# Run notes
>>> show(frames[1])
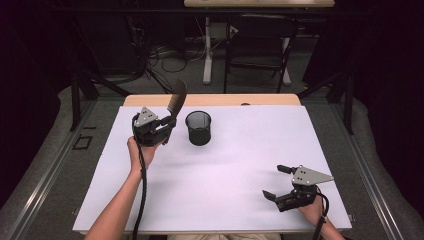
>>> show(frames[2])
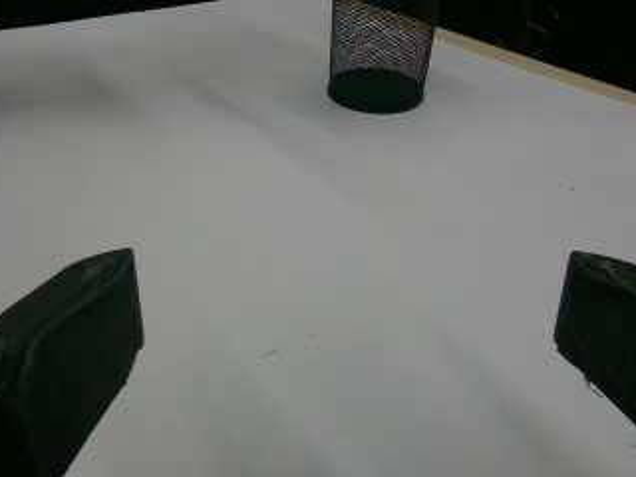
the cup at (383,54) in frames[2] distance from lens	32 centimeters.
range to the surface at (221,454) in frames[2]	15 centimeters.
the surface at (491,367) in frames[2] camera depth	18 centimeters.
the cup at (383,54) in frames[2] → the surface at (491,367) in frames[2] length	24 centimeters.
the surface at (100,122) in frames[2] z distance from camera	33 centimeters.
